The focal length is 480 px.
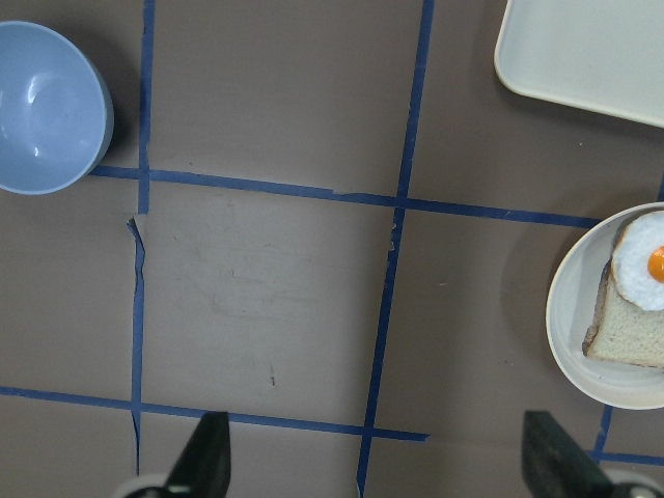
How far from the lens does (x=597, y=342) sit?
1.494 feet

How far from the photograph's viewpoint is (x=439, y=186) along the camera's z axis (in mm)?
446

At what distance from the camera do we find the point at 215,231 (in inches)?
18.03

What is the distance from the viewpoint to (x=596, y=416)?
1.612 ft

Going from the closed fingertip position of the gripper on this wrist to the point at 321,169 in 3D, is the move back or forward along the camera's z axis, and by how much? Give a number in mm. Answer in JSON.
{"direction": "forward", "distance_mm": 284}

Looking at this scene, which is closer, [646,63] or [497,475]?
[646,63]

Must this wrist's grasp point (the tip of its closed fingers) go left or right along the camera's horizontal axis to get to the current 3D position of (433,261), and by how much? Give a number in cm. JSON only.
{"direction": "right", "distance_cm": 8.1}

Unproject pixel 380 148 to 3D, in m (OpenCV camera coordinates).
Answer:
(0.040, -0.091, 0.440)

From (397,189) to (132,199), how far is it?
0.820ft

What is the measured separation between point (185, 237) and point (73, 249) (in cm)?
11.1

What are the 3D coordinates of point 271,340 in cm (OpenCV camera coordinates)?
(-6.5, 9.2, 47.9)

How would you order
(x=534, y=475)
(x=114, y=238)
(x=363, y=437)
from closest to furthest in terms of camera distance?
(x=534, y=475) < (x=114, y=238) < (x=363, y=437)

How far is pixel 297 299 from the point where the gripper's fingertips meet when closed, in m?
0.314

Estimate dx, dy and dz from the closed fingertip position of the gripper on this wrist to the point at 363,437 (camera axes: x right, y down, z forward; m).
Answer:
(0.016, 0.138, 0.339)

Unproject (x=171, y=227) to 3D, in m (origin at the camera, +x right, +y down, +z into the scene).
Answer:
(-0.157, -0.020, 0.457)

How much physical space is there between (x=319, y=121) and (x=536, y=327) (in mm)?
290

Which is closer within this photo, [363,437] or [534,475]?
[534,475]

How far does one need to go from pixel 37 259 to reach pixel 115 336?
105mm

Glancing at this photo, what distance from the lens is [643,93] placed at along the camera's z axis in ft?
1.396

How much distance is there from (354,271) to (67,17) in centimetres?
34.3

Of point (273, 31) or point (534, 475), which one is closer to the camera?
point (534, 475)

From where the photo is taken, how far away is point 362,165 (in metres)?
0.444

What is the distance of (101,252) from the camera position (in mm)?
463

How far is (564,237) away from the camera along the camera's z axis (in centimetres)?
45.4

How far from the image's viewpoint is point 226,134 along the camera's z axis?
0.439 m

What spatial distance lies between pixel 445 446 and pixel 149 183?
39.7 cm

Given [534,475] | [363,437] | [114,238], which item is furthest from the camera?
[363,437]
